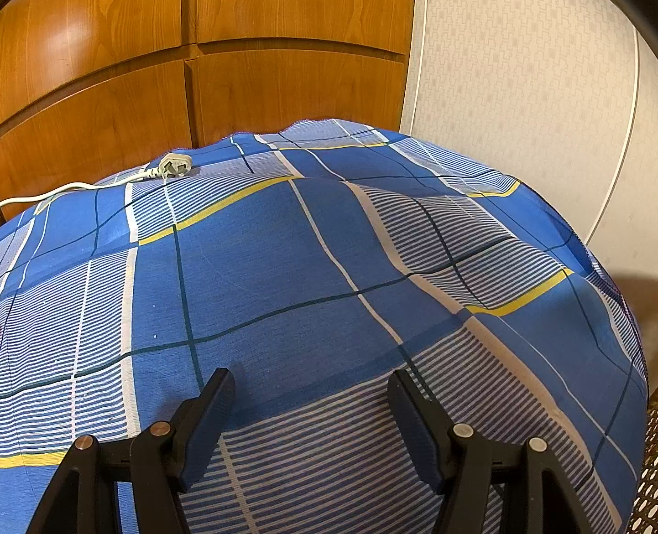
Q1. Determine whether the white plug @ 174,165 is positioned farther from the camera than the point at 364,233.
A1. yes

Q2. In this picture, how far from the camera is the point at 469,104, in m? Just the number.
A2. 0.375

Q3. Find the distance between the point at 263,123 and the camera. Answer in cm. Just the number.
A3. 39.9

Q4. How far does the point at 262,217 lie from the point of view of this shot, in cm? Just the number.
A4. 19.3

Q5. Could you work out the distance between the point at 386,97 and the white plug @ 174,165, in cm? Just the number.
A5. 41.4

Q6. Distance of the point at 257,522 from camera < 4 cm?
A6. no

